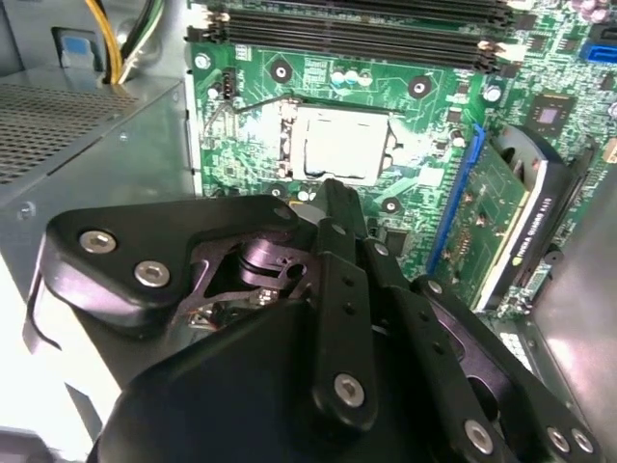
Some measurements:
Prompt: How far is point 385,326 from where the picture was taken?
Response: 98mm.

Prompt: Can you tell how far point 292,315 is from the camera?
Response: 85mm.

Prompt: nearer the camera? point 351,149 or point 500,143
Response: Point 500,143.

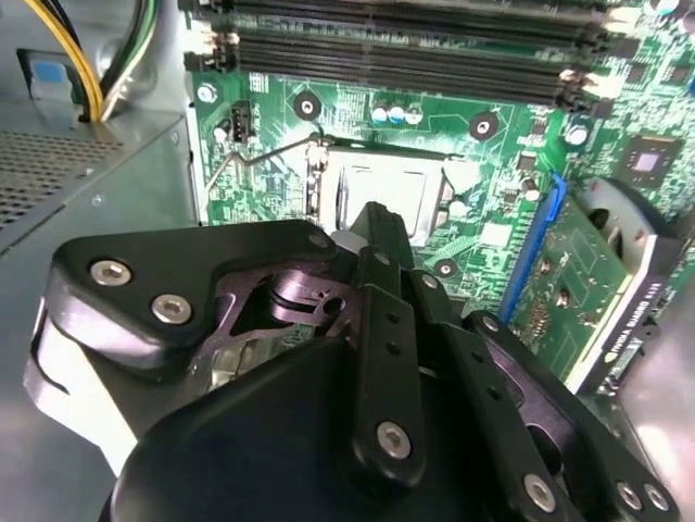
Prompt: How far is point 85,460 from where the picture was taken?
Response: 149mm.

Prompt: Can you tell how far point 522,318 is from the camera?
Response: 206mm.

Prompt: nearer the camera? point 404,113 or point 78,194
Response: Point 78,194.

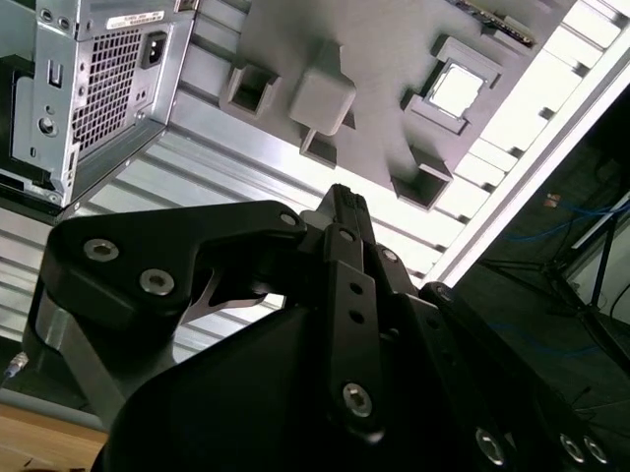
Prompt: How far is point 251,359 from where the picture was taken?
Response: 71mm.

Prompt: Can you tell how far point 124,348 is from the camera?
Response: 72mm.

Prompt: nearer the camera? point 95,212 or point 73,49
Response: Point 73,49.

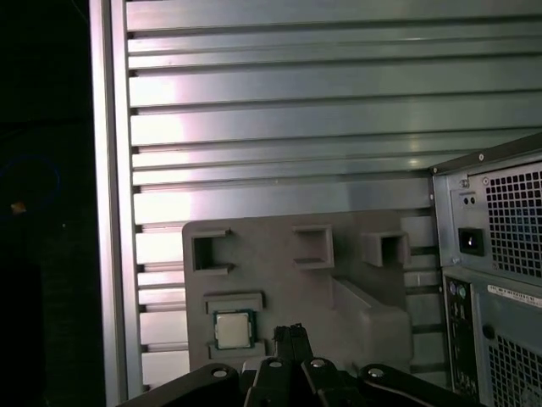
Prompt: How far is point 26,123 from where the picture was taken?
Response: 1156mm.

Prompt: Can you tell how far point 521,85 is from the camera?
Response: 352mm.

